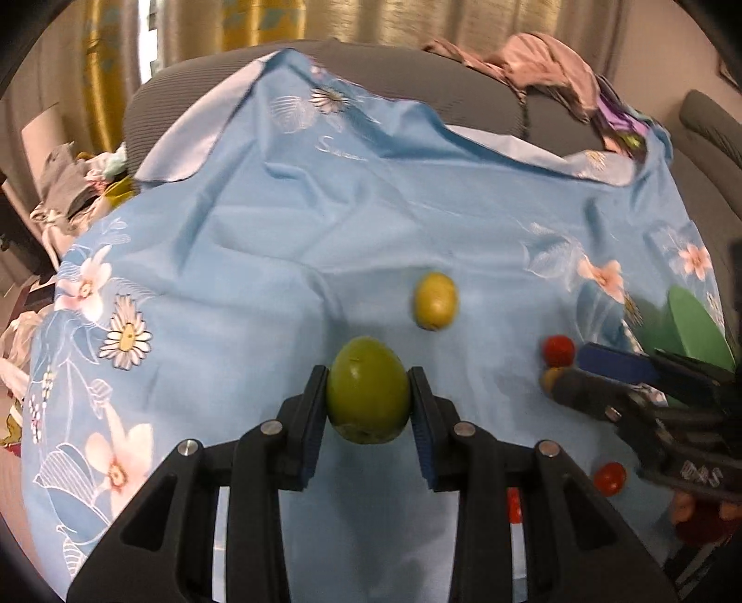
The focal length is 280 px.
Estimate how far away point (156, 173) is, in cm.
31.9
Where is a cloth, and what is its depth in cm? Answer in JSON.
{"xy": [290, 233], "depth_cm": 25.3}
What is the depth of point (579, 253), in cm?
25.1
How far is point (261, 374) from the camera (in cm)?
15.9
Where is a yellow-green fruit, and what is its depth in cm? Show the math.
Location: (367, 384)
Opposite edges: (326, 390), (409, 390)
Apparent span = 409 − 326 = 83 px
Real span ≈ 3.0 cm
Distance = focal length × real span ÷ apparent span = 280 × 3.0 ÷ 83 = 10.1 cm
